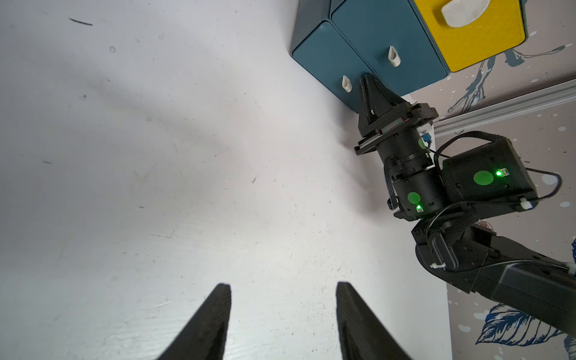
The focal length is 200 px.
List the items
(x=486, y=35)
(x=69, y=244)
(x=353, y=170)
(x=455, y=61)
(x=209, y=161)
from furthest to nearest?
(x=353, y=170), (x=455, y=61), (x=486, y=35), (x=209, y=161), (x=69, y=244)

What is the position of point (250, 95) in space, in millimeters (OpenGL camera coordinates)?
(-43, 95, -257)

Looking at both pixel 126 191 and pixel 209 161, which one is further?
pixel 209 161

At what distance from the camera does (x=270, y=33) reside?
0.968 feet

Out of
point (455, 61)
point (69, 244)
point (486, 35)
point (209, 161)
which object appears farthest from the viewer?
point (455, 61)

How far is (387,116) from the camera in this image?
0.841ft

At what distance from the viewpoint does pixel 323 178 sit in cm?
32.0

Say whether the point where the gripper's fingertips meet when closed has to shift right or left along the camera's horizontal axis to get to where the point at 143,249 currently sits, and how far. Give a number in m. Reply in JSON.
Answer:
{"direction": "left", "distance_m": 0.116}

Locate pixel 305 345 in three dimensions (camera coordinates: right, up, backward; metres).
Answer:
(0.027, -0.198, -0.252)

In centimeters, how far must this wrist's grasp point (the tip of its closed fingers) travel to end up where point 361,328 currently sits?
3.8

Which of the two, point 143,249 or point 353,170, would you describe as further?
point 353,170

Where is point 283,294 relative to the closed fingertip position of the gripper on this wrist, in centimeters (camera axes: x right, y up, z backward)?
(-0.1, -8.3, -14.8)

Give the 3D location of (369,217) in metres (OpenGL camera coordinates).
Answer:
(0.163, -0.075, -0.386)

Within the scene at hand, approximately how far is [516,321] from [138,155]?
88.5cm

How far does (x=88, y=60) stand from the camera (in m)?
0.163

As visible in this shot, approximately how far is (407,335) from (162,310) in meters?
0.467

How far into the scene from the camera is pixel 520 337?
51.0 cm

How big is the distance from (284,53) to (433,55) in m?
0.202

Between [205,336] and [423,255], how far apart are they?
265 mm

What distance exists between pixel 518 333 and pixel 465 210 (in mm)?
588

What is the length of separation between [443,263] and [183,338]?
280 millimetres

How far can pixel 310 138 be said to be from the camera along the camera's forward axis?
0.314 m

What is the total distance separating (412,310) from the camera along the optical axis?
1.433 ft

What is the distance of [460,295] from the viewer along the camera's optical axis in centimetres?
61.5

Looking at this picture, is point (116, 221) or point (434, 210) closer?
point (116, 221)

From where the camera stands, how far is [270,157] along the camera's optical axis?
26.1 centimetres

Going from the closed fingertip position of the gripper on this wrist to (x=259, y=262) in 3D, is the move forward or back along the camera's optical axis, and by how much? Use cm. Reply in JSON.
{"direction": "forward", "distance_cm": 13.5}
